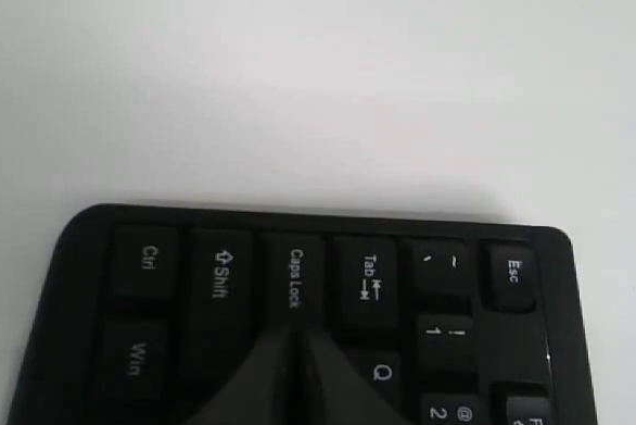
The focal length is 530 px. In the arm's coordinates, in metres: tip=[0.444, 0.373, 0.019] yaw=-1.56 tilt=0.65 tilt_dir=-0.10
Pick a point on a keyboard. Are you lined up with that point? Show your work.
Keyboard: pixel (454, 315)
Where the gripper would land if it went straight down: (283, 390)
Gap right in the image ≈ 0.041 m
Gap up in the image ≈ 0.019 m
Image right, in the arm's axes = (cos(yaw), sin(yaw)) = (cos(-1.56), sin(-1.56)) = (0.011, -1.000)
Image up, in the arm's axes = (-sin(yaw), cos(yaw)) = (1.000, 0.011)
Move = gap right × image right + gap up × image up = 0.041 × (0.011, -1.000) + 0.019 × (1.000, 0.011) = (0.019, -0.041) m
Target = tip + move = (0.444, 0.373) + (0.019, -0.041) = (0.463, 0.332) m
Distance to move = √(0.019² + (-0.041)²) = 0.045 m
Lined up (within 0.02 m)? 0.045 ≥ 0.02, so no
